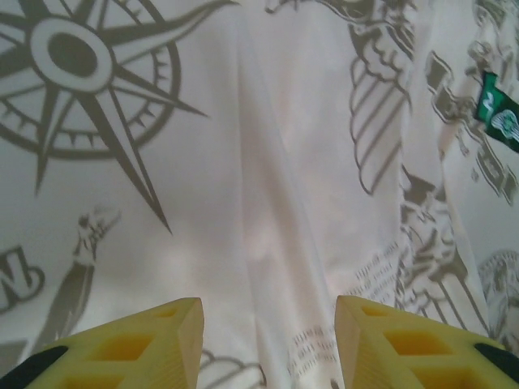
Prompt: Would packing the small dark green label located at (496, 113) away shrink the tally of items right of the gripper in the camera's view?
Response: yes

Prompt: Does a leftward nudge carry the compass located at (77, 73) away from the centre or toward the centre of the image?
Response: away from the centre

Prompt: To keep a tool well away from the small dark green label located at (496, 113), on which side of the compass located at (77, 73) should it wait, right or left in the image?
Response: left

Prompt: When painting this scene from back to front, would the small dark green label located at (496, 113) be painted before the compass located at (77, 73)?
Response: yes

